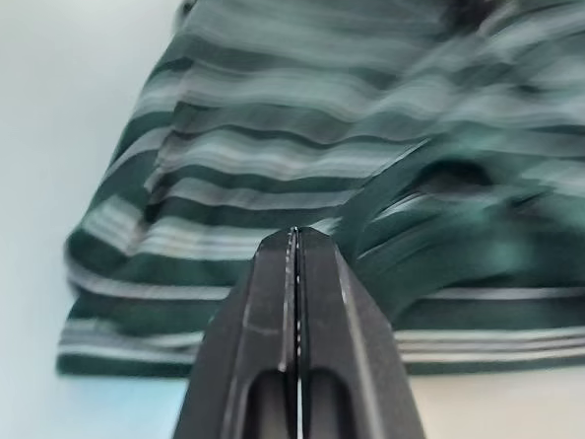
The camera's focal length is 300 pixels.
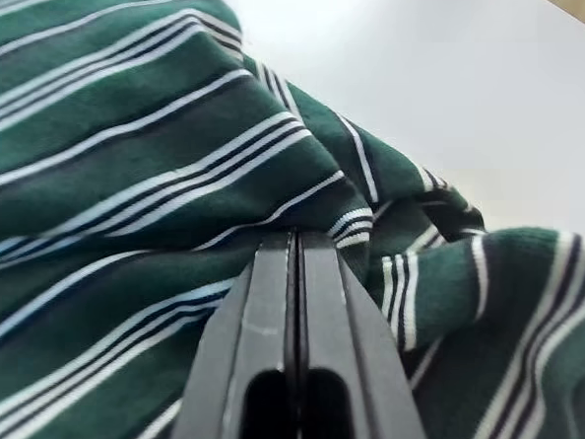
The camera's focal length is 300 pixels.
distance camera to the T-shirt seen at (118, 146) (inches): 3.3
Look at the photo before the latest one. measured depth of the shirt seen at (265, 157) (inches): 5.8
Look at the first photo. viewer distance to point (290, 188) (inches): 5.6
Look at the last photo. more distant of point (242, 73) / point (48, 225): point (242, 73)
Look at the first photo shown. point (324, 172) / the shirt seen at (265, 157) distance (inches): 1.2
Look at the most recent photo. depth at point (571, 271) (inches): 2.8
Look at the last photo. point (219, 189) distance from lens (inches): 3.4
